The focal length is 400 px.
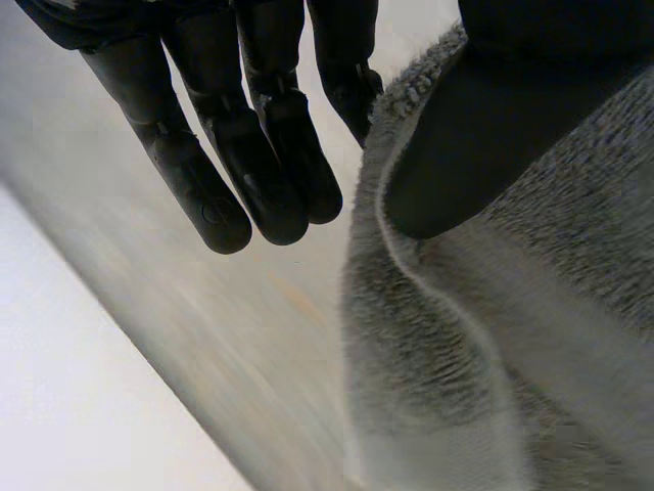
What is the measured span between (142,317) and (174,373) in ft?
0.349

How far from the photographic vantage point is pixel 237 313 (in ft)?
1.979

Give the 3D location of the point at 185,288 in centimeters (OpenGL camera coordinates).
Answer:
(-22.3, -6.3, -62.8)

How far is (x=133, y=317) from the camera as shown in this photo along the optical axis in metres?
0.642

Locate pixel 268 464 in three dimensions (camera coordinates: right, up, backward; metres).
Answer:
(-0.084, -0.303, -0.559)

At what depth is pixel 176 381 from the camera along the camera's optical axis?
61.0 centimetres

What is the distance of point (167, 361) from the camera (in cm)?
61.9

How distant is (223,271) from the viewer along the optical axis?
611 millimetres

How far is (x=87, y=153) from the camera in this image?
697 mm

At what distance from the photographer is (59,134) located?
0.716 metres

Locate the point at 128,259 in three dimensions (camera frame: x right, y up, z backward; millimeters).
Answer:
(-329, -17, -659)

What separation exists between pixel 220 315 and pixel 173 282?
97mm

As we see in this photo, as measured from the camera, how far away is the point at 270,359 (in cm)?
58.6

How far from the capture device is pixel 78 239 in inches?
27.03

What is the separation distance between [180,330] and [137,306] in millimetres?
88
